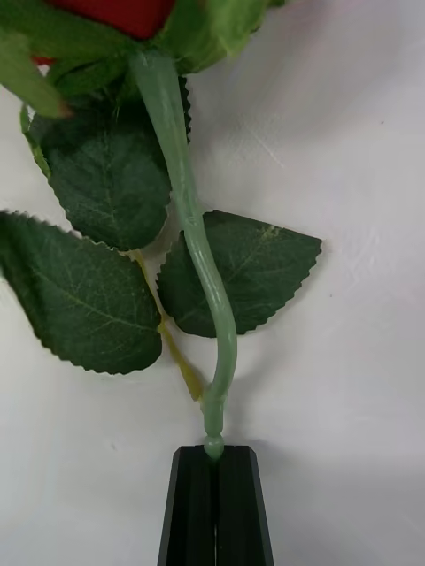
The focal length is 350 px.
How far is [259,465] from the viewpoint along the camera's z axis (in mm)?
106

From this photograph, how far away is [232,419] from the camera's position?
0.107m

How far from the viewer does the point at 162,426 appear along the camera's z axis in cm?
11.1

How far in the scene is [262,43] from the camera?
0.091 metres

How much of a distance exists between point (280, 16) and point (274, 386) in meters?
0.100

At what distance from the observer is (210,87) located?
0.309 ft

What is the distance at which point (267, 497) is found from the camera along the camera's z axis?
10.7 cm

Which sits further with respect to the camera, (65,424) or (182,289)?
(65,424)

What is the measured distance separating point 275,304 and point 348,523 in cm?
6.9

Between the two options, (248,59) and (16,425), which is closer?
(248,59)

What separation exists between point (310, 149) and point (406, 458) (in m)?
0.089

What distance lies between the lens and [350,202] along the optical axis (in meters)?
0.092

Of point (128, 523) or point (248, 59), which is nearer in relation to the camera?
point (248, 59)

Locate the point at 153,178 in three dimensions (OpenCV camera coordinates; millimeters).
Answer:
(-15, -29, 96)

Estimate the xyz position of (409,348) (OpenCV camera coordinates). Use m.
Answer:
(0.054, 0.017, 0.093)

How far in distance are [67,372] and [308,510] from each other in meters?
0.086

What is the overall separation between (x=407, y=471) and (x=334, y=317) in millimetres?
50

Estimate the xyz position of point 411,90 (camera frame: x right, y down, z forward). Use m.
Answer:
(0.050, -0.048, 0.085)

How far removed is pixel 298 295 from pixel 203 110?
58 mm

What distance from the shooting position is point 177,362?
0.107 meters

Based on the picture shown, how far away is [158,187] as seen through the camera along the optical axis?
0.317 feet
